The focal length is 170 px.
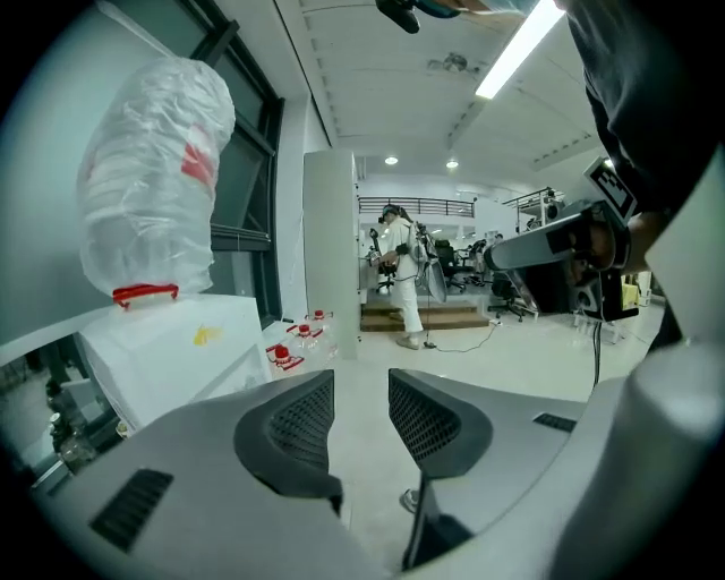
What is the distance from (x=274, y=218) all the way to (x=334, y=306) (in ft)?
3.101

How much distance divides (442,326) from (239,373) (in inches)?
89.82

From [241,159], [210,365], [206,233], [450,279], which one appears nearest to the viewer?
[210,365]

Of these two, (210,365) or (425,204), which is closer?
(210,365)

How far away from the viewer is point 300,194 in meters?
1.309

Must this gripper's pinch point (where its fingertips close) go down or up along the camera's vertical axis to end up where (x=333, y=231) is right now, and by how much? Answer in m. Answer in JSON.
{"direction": "up", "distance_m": 0.523}

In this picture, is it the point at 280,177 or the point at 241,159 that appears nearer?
the point at 241,159

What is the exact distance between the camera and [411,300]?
166.6 centimetres

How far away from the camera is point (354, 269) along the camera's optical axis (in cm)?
139.8

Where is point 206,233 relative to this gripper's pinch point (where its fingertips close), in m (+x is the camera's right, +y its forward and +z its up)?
(-0.290, 0.131, 0.154)

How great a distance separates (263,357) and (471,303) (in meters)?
2.979

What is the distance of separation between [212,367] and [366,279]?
2.159 meters

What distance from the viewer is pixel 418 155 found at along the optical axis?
8.020ft

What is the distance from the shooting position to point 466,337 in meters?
1.849

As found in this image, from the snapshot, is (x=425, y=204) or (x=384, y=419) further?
(x=425, y=204)

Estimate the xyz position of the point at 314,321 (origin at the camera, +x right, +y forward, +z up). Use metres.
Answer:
(-0.364, 1.290, -0.251)

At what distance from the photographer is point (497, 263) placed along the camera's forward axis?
0.134 m

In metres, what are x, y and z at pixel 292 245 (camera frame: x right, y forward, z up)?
(-0.585, 1.384, 0.375)

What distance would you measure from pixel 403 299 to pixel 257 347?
4.878 feet

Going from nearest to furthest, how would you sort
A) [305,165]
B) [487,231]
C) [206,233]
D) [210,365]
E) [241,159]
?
1. [210,365]
2. [206,233]
3. [241,159]
4. [305,165]
5. [487,231]

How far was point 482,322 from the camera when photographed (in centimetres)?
209.6

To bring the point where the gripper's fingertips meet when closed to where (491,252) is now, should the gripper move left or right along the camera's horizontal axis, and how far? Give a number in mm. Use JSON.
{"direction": "right", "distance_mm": 114}

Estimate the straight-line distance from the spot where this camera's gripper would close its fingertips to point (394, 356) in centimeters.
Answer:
161.3

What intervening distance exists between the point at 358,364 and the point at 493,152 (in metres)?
4.037

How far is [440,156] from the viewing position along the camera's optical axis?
2.443 meters

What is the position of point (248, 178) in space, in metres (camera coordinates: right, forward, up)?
(-0.969, 1.165, 0.954)

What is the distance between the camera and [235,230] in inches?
36.19
